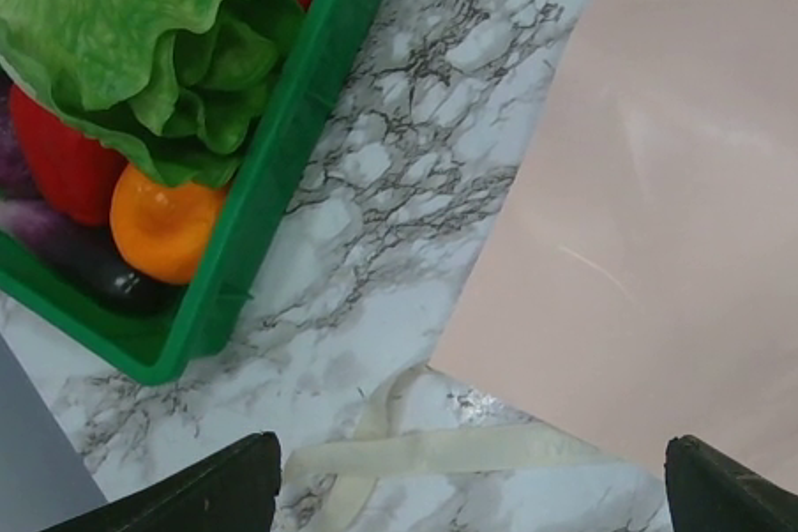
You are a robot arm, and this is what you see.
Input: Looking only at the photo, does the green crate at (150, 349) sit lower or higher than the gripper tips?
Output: higher
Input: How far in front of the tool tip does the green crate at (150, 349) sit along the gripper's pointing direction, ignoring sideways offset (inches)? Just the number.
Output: 7.4
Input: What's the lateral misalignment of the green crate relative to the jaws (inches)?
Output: left 7.9
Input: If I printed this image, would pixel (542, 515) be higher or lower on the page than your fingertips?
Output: lower
